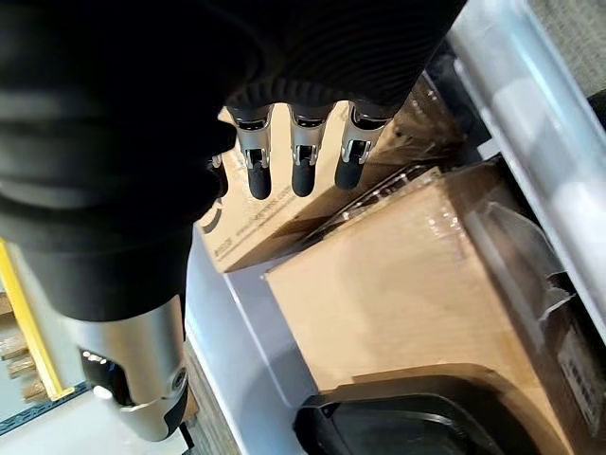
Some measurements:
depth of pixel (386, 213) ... 10.4in
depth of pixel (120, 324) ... 2.5in
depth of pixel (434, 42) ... 2.8in
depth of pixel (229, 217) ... 14.8in
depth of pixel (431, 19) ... 2.6in
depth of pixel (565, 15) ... 14.7in
